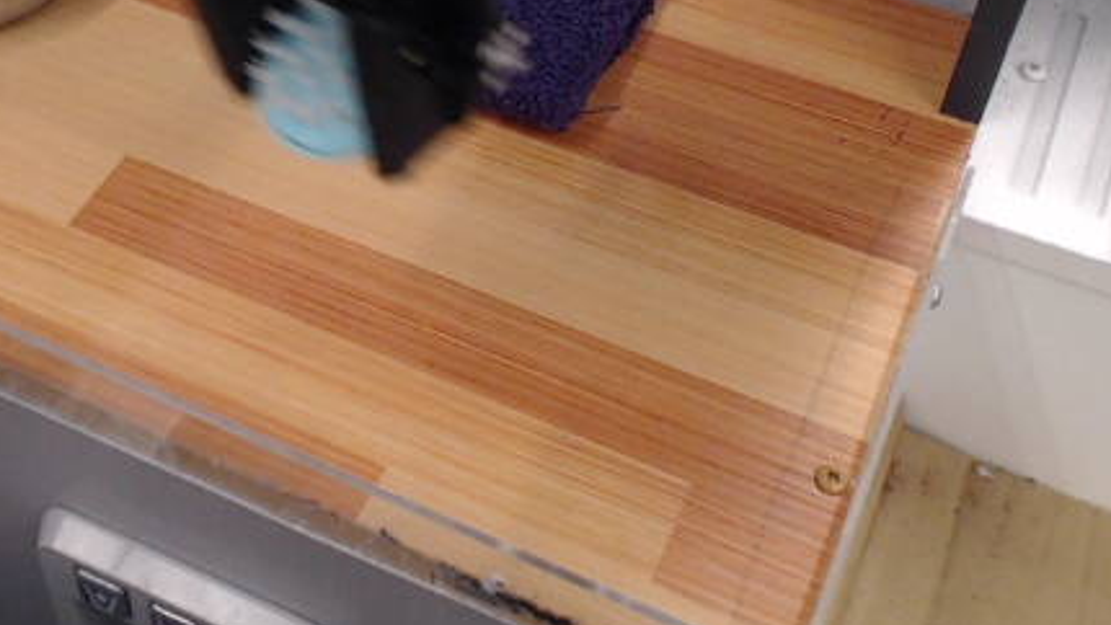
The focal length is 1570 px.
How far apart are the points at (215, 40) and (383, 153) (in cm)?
5.4
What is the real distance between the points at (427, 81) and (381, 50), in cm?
1.3
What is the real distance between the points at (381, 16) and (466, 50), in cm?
1.9
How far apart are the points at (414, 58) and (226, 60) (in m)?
0.072
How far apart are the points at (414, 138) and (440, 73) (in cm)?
1.7
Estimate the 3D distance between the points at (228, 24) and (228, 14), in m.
0.003
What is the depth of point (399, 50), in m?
0.321
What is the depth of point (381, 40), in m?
0.322
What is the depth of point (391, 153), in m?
0.349
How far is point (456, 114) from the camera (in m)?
0.363
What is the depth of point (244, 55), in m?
0.376
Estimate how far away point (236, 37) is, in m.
0.371
